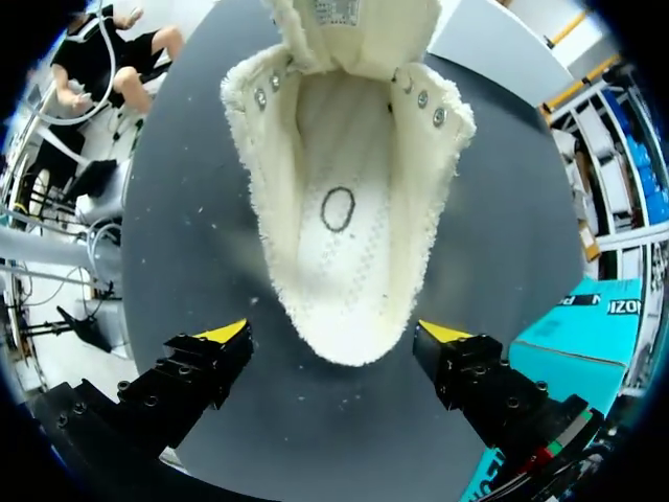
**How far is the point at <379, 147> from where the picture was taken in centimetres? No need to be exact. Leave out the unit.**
16

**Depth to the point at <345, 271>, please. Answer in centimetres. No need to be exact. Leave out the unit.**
14

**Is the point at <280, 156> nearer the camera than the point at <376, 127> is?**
Yes

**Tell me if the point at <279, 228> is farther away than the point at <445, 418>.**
No

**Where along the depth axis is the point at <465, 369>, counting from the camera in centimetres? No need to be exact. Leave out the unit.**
6

